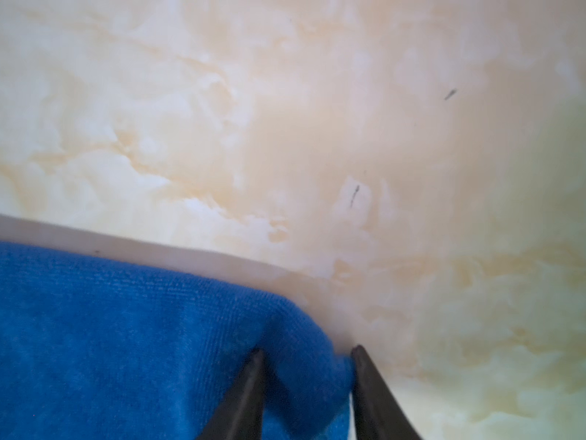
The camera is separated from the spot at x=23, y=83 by 9.3 cm.
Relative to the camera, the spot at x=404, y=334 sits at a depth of 9.5 cm.
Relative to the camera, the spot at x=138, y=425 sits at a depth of 10.0 cm.
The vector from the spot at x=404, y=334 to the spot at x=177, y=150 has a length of 10.9 cm.
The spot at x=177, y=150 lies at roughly 9.3 cm from the camera.
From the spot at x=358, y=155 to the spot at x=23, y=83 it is 12.2 cm.
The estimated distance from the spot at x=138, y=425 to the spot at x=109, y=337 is 3.6 cm.
